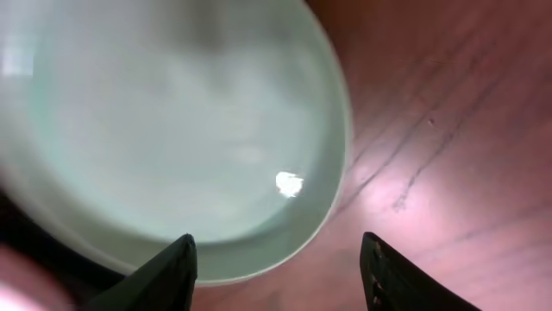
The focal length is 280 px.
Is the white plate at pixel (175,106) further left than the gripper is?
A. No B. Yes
B. Yes

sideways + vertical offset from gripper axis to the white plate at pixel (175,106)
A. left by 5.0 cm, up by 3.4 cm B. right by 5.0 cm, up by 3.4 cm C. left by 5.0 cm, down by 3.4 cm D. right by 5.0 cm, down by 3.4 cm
A. left by 5.0 cm, up by 3.4 cm

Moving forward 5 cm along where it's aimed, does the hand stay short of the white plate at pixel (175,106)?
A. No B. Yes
B. Yes

